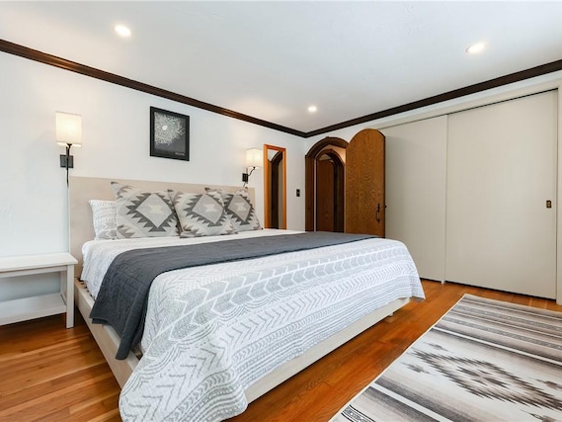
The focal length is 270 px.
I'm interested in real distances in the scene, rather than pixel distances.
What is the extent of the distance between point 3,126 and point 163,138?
1327mm

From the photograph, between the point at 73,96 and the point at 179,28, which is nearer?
the point at 179,28

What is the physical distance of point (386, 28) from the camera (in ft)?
6.80

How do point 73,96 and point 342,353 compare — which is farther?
point 73,96

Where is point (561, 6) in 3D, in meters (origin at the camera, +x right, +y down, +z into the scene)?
(1.92, -1.40, 1.89)

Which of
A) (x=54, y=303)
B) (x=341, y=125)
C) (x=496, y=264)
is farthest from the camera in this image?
(x=341, y=125)

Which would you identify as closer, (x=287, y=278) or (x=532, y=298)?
(x=287, y=278)

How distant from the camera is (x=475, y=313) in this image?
2409 millimetres

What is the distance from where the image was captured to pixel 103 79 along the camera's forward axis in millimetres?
2647

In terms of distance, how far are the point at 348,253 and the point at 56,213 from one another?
2586 millimetres

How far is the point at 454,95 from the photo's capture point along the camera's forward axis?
10.7ft

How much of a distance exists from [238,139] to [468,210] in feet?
10.2

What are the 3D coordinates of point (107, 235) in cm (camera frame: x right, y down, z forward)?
(-152, 22, 229)

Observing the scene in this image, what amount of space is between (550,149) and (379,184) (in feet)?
5.45

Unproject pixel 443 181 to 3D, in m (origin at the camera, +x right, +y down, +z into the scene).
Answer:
(2.05, -0.37, 3.43)

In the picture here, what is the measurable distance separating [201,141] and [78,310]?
2261 millimetres

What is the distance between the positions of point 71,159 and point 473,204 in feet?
14.2

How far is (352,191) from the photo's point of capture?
406cm

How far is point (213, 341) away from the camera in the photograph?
0.95m

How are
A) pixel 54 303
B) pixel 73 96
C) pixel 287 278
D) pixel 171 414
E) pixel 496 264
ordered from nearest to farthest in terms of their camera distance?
1. pixel 171 414
2. pixel 287 278
3. pixel 54 303
4. pixel 73 96
5. pixel 496 264

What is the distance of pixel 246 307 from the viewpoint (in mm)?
1120

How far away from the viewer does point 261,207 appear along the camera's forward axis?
13.6 ft

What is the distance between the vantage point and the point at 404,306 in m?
2.60
